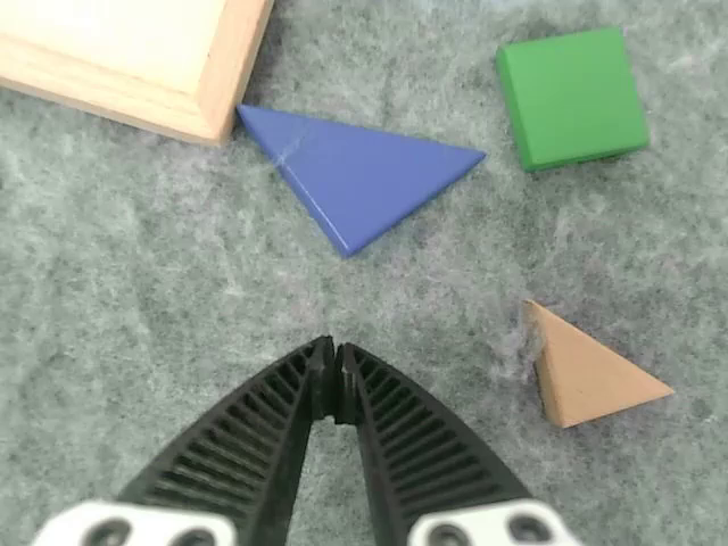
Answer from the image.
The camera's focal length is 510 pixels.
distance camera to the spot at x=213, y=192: 134mm
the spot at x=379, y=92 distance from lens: 141mm
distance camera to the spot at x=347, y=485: 133mm
